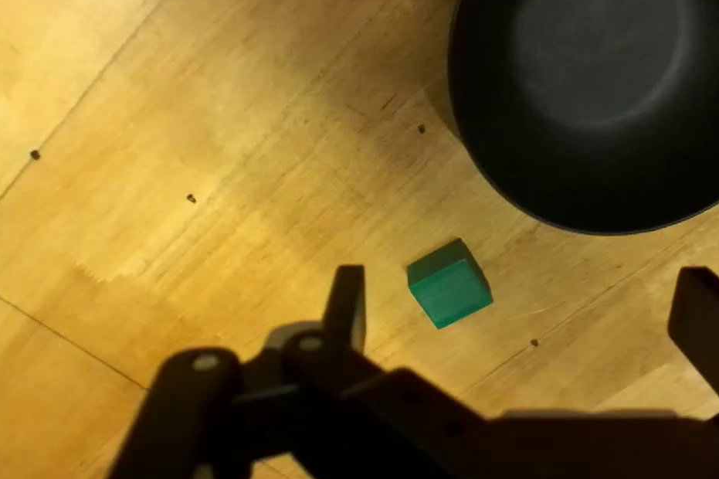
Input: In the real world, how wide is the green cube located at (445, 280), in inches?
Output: Looks like 1.8 in.
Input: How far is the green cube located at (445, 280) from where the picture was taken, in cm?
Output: It's 36.0 cm away.
